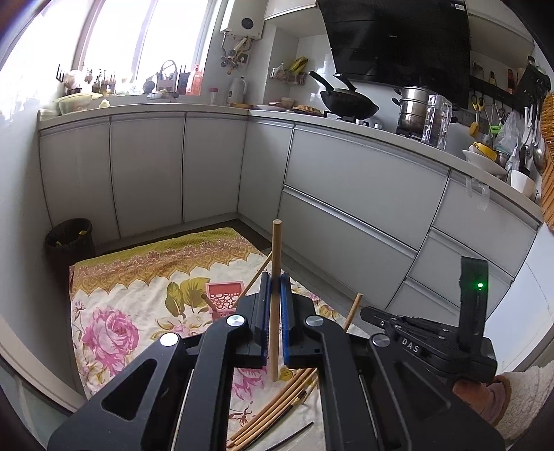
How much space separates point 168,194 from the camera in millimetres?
1060

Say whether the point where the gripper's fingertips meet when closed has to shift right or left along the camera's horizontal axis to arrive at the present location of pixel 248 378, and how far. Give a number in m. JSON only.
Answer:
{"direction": "left", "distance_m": 0.053}

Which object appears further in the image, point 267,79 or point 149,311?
point 267,79

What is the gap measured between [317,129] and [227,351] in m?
0.958

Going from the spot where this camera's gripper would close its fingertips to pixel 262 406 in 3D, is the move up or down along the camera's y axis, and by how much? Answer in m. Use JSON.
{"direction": "down", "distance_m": 0.278}

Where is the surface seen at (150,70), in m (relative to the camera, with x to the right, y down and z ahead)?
(-0.952, -1.172, 1.061)

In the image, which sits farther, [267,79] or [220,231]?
[267,79]

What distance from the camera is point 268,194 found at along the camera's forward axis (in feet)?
3.955

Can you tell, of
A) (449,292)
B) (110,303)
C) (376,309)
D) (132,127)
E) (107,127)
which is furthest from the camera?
(132,127)

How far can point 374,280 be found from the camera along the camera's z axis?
83.2 centimetres

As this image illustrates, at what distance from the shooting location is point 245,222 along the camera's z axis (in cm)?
148.5

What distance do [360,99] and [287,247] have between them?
2.983ft

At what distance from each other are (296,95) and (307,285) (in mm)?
1435

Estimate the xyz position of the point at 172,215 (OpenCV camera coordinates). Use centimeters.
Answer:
(-60.9, -6.5, 113.8)

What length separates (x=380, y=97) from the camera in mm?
1065

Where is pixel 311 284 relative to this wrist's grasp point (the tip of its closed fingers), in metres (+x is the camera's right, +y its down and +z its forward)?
(0.179, 0.259, 0.935)

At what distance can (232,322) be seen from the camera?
3.11 inches

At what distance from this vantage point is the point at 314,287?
1.048m

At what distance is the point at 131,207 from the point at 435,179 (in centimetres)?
135.5

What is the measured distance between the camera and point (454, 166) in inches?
19.27

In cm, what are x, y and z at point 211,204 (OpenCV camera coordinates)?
(-41.7, -14.3, 130.2)

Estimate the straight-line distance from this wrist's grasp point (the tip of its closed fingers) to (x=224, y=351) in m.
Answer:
0.071

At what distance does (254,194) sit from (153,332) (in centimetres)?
104.1

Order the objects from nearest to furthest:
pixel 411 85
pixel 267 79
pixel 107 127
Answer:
pixel 107 127
pixel 411 85
pixel 267 79

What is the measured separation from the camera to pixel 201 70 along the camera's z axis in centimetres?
127.2

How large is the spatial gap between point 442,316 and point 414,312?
129mm
